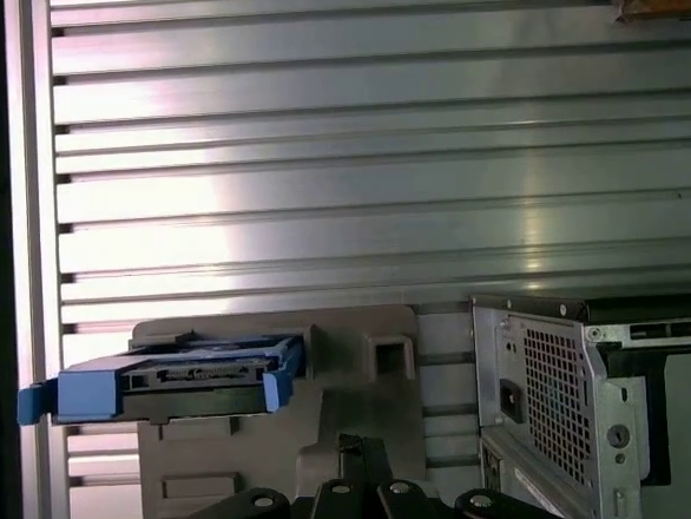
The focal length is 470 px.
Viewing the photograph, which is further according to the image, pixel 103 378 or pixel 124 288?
pixel 124 288

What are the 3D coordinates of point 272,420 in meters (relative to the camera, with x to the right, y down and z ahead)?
(-0.055, 0.122, 0.349)

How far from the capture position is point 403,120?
14.70 inches

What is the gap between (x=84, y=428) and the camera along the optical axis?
35.4 cm

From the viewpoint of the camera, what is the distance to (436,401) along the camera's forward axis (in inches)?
14.16

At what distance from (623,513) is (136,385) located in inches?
8.41

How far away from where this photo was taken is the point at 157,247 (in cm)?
36.4

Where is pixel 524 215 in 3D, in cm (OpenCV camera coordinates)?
(14.1, -3.5, 37.1)

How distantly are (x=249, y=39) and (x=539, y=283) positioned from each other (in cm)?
30.1

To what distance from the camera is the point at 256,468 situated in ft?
1.136

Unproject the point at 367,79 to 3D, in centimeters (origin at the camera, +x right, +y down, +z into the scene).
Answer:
(1.7, -14.3, 37.4)

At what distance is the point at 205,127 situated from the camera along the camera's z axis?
370 mm

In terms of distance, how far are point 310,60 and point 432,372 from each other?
26.4 centimetres

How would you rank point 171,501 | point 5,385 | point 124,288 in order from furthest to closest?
1. point 5,385
2. point 124,288
3. point 171,501

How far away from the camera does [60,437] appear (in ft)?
1.158

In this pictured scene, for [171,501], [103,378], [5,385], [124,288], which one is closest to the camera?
[103,378]

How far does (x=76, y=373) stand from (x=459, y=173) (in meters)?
0.294

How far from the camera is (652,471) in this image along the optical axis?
19.2 cm

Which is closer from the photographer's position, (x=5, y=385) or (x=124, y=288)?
(x=124, y=288)

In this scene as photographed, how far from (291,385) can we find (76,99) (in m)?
0.311

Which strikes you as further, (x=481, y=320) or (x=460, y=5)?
(x=460, y=5)

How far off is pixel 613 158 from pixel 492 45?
13.2 cm

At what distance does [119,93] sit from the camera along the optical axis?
0.370m
